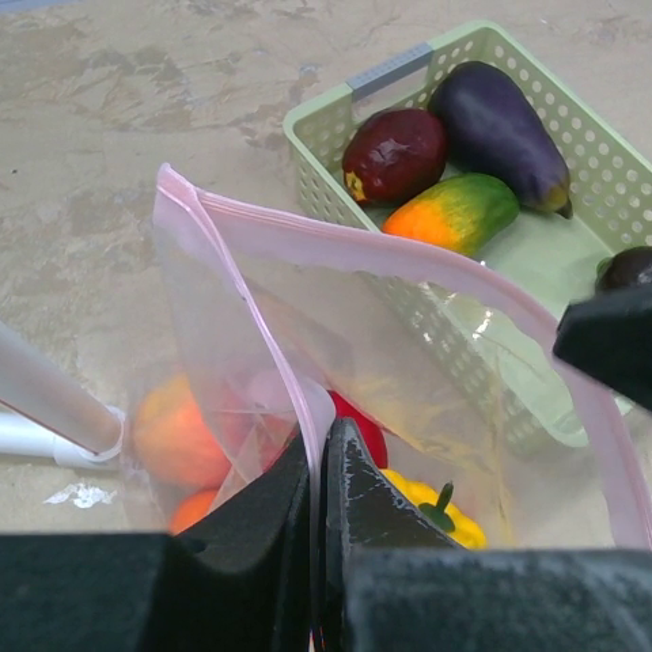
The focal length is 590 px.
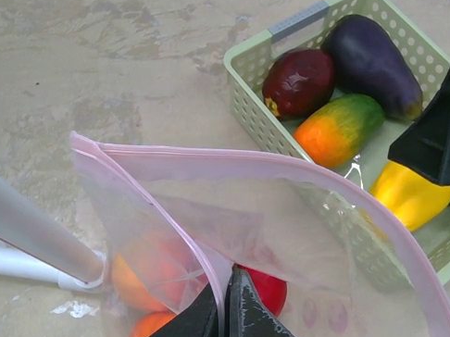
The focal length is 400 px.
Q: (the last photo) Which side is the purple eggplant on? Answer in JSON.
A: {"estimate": "right"}
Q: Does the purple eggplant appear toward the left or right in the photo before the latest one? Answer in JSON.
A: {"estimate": "right"}
